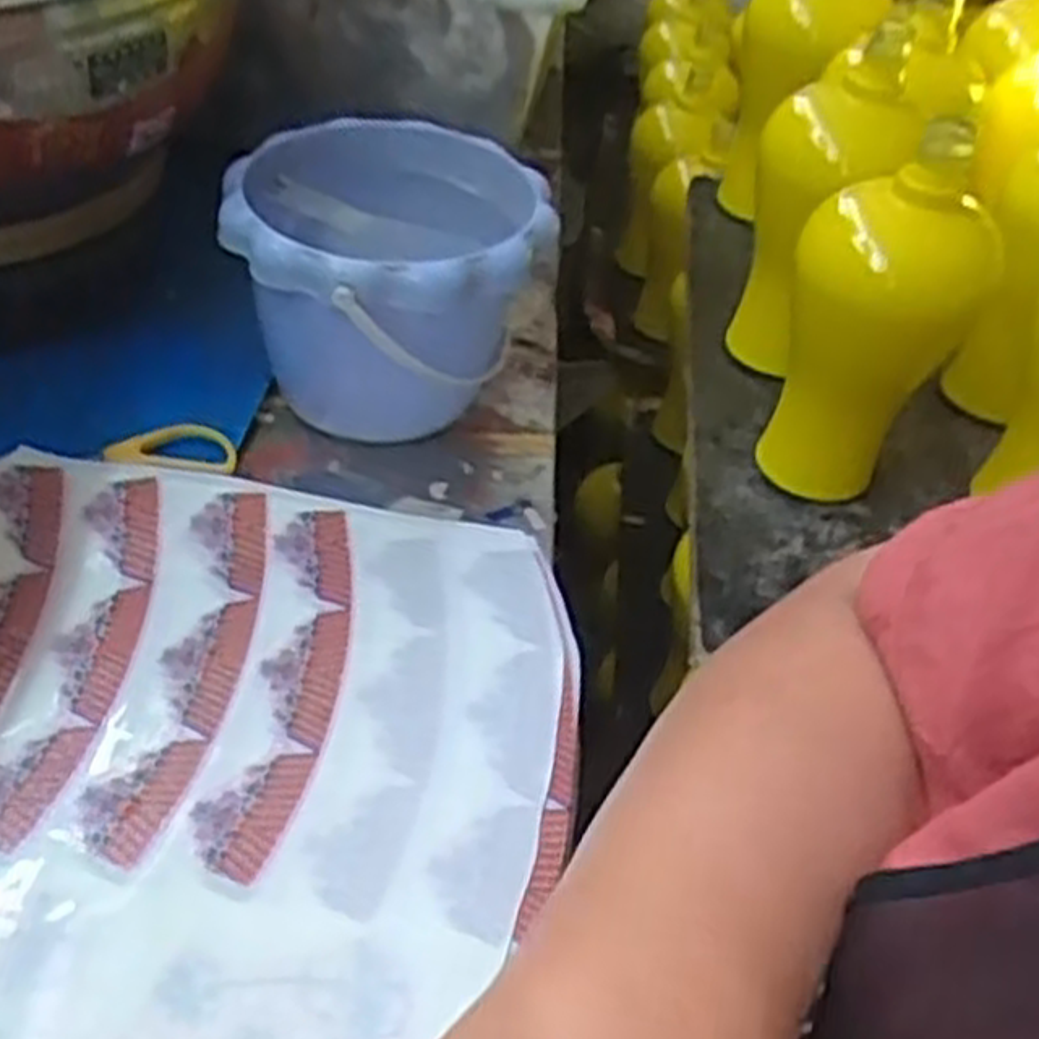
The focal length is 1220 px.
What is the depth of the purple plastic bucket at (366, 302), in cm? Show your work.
Edge pixels: (216, 229), (556, 229)
True size: about 17.0 cm
Size in the image = 556 - 216 = 340 px
Depth = focal length * true size / size in the image = 1220 * 17.0 / 340 = 61.0 cm
